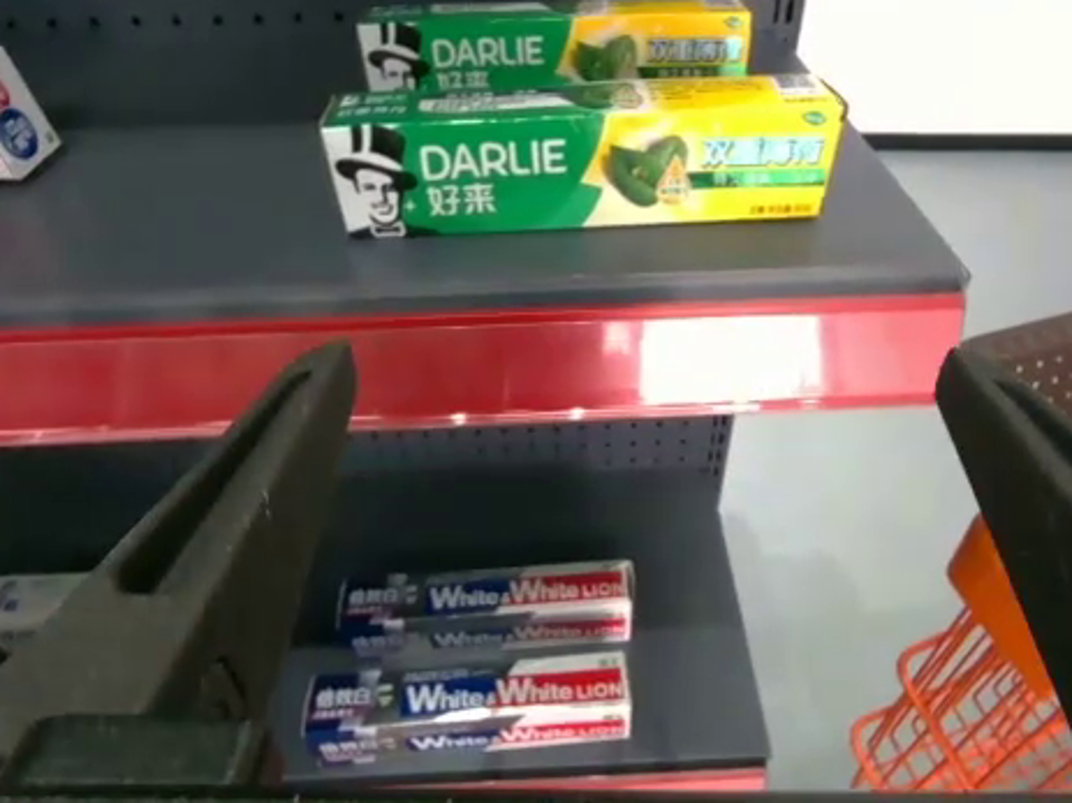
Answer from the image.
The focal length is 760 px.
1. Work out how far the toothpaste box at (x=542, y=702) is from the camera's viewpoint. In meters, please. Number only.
0.551
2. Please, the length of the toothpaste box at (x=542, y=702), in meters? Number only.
0.241
